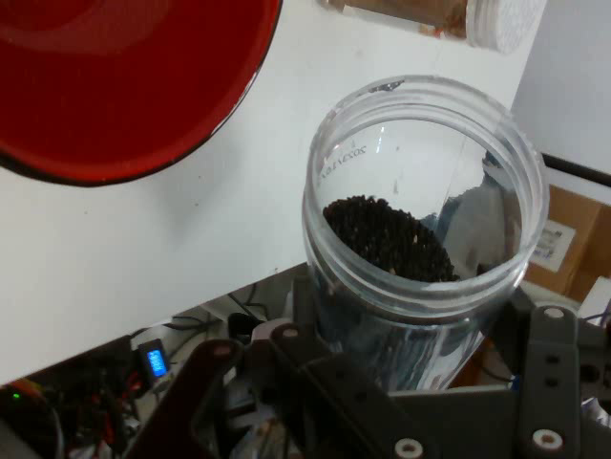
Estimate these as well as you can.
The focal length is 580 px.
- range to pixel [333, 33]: 15.0 inches
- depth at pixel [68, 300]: 11.3 inches
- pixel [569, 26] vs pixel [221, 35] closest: pixel [221, 35]
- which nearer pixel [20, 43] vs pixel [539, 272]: pixel [20, 43]
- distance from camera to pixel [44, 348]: 11.3 inches
